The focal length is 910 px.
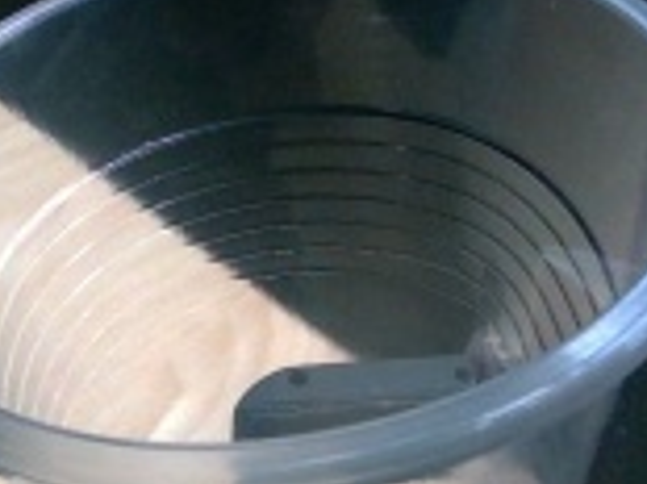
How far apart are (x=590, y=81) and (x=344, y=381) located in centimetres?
5.8

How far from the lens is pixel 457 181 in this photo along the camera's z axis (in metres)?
0.12

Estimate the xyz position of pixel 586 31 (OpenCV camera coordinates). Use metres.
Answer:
(0.025, -0.021, 0.095)

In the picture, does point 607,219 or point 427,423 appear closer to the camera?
point 427,423

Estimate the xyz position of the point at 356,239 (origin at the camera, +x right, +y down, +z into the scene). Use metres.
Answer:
(0.005, 0.000, 0.148)

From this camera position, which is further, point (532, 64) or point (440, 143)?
point (440, 143)

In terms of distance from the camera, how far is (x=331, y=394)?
130 mm

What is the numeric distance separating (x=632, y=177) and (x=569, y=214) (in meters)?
0.01

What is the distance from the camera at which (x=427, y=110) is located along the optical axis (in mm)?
120

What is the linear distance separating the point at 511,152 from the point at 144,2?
0.05 metres

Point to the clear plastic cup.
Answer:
(290, 385)

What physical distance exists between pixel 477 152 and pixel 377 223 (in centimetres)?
2.9

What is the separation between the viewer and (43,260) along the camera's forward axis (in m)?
0.11

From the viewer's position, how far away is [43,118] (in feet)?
0.35

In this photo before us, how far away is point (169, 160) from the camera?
0.13 meters

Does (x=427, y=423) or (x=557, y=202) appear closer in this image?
(x=427, y=423)

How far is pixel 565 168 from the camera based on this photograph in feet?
0.33

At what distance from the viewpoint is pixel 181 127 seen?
129mm
